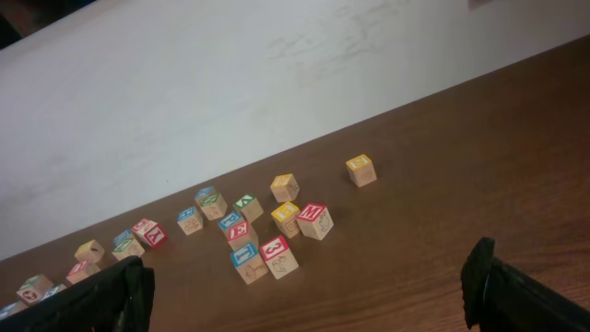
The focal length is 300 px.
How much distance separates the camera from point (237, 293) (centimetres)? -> Depth: 34.4cm.
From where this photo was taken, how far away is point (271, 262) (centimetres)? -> The depth is 32.9cm.
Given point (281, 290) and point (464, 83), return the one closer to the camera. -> That would be point (281, 290).
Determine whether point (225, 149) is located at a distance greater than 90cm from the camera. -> no
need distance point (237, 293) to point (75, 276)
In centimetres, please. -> Roughly 32.0cm.
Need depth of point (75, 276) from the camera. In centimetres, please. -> Looks like 47.9cm.
